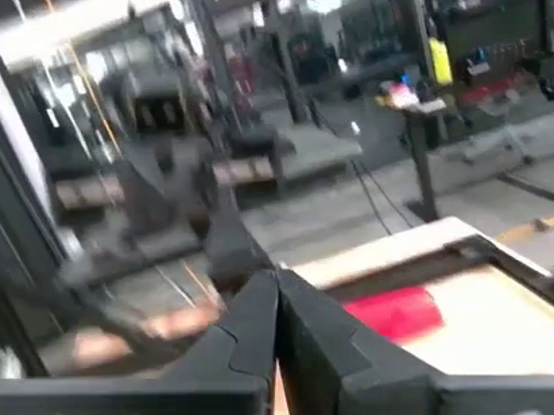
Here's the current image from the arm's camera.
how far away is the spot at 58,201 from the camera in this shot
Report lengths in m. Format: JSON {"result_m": 0.31}
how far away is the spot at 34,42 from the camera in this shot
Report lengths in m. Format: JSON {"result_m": 3.00}
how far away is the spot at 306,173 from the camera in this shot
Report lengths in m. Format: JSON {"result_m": 0.99}
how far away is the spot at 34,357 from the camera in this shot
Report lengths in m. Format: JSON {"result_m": 0.62}
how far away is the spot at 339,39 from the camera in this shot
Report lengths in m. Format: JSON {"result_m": 3.40}
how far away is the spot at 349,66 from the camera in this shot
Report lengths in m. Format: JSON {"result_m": 3.47}
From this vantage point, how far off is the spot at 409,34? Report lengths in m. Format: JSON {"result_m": 3.43}
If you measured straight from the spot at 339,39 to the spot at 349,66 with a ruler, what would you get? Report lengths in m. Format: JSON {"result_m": 0.22}
